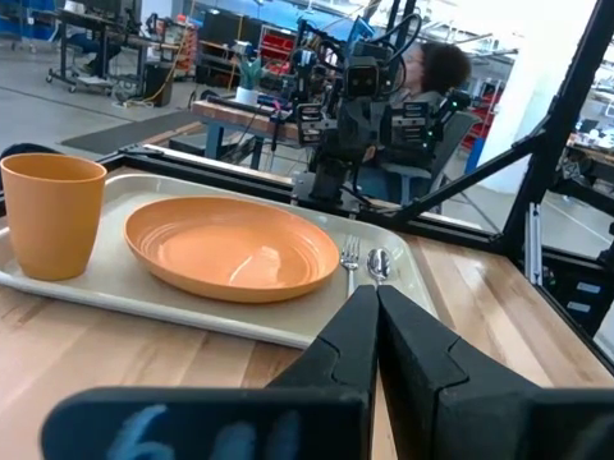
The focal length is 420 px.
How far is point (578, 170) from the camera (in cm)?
84.1
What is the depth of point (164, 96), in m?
4.91
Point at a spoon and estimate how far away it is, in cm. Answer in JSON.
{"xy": [377, 257], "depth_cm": 60.8}
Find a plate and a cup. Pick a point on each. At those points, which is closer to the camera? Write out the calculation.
Plate: at (229, 248), depth ~ 52.1 cm
Cup: at (53, 183), depth ~ 33.0 cm
Compare the depths: 33.0 < 52.1
Closer: cup
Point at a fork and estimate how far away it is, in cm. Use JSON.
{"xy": [348, 260], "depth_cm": 58.3}
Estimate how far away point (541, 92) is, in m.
4.45
